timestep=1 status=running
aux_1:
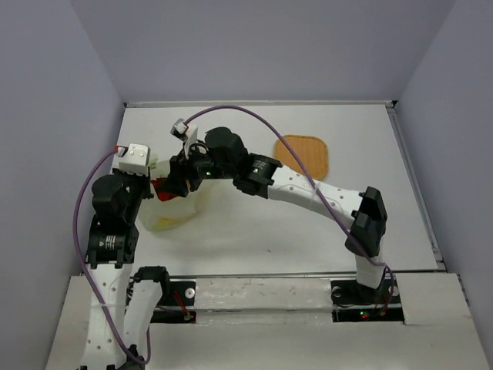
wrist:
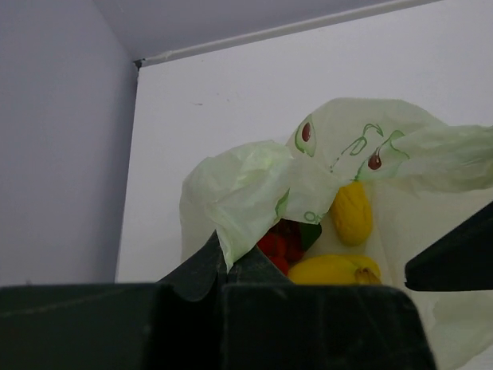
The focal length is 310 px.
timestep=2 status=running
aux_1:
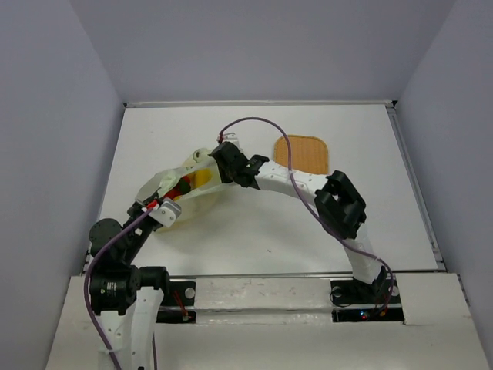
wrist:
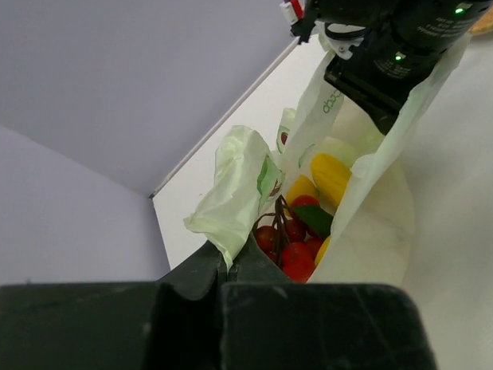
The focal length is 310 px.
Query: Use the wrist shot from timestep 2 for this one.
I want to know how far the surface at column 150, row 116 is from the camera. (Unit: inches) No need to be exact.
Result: About 28 inches
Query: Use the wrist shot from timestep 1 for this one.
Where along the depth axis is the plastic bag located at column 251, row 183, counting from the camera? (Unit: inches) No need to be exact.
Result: About 5 inches
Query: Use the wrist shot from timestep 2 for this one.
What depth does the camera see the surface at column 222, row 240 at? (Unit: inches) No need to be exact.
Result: About 4 inches
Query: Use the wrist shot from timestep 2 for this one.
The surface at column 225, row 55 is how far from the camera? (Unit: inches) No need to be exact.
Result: About 27 inches
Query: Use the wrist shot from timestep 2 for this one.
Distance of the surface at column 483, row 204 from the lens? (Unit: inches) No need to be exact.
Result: About 13 inches
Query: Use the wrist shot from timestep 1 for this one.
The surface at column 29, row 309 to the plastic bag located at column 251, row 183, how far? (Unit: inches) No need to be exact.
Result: About 4 inches
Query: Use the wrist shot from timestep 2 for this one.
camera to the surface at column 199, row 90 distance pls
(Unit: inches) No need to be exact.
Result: About 28 inches
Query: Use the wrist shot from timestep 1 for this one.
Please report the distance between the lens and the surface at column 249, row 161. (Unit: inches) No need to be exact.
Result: About 6 inches
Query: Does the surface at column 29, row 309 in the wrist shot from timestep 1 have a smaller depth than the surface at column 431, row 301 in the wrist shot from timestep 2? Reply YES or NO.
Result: YES
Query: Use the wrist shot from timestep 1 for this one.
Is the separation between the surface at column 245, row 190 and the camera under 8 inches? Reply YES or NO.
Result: YES
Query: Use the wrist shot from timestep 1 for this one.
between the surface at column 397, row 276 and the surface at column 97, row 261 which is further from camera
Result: The surface at column 97, row 261
